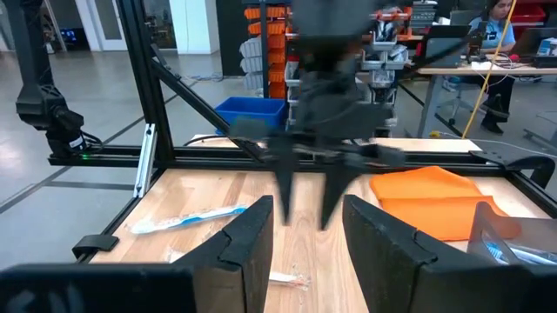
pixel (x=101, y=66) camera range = 5.26 metres
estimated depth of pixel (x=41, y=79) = 0.57 metres
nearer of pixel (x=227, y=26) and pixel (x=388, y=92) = pixel (x=388, y=92)
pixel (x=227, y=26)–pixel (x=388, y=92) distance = 3.13 metres
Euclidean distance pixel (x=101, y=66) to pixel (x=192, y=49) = 1.77 metres
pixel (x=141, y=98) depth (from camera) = 0.55 metres
